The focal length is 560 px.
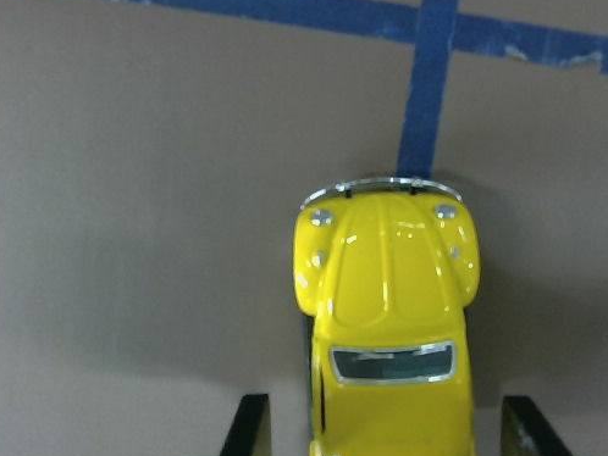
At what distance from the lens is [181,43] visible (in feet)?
0.511

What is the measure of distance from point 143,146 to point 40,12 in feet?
0.145

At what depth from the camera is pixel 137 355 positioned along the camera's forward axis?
0.171 metres

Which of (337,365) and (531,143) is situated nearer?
(337,365)

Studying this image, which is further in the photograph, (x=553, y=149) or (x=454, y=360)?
(x=553, y=149)

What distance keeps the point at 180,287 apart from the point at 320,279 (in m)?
0.049

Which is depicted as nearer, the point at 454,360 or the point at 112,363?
the point at 454,360

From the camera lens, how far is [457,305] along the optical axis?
0.435ft

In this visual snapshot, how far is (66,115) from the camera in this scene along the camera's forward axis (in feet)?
0.526

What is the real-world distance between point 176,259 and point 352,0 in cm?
8.8

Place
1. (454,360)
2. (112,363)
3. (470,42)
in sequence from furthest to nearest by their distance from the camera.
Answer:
(112,363) → (470,42) → (454,360)

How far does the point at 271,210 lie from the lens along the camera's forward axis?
16.3 centimetres

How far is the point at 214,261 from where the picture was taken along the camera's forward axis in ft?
0.544

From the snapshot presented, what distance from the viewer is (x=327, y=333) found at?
0.134 meters

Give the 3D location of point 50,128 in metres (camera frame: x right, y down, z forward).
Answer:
(-0.070, -0.028, 0.161)

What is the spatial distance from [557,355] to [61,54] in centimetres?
16.7

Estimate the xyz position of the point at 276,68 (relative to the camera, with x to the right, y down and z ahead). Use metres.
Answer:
(-0.008, -0.044, 0.156)

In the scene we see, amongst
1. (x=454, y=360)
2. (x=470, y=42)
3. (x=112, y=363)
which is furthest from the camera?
(x=112, y=363)

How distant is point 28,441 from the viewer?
0.582 feet

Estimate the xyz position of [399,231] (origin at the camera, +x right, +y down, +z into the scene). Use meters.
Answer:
(0.023, 0.001, 0.136)

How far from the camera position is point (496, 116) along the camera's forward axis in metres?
0.155

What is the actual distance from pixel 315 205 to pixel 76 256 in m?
0.073
